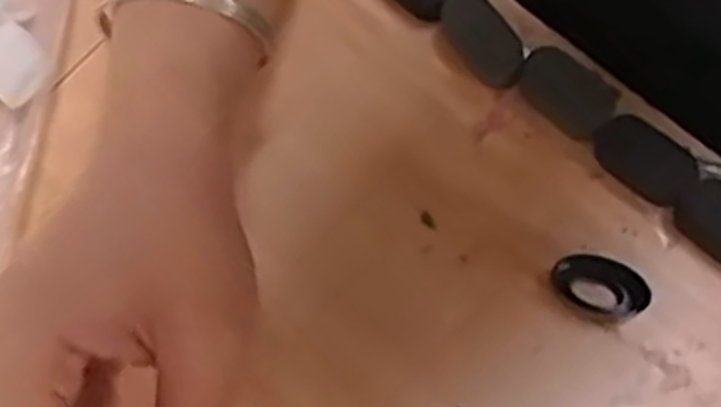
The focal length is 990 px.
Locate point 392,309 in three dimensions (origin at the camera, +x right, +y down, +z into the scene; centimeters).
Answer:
(1.2, 3.8, 35.7)

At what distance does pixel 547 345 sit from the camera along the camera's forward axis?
35.4 centimetres

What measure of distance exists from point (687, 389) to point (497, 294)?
73 mm

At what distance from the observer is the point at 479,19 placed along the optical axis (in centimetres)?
36.8

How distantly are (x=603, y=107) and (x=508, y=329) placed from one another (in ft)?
0.28

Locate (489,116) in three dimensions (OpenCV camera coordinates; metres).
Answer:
(0.049, -0.033, 0.376)

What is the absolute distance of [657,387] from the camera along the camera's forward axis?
0.35 metres

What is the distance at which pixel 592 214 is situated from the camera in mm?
365

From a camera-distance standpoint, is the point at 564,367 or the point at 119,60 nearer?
the point at 119,60

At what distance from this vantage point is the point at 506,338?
1.167ft

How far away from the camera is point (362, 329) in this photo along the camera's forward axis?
13.96 inches

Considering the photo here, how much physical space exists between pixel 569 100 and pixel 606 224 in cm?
4.8

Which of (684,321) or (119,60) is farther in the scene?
(684,321)

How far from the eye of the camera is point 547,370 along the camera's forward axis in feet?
1.15

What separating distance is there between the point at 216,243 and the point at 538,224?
14.8cm

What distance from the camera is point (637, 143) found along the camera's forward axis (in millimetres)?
354

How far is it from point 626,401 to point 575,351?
23 millimetres

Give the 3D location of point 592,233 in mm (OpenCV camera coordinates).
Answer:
(85, 11, 363)

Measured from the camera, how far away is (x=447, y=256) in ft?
1.19

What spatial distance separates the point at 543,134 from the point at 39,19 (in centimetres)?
20.1
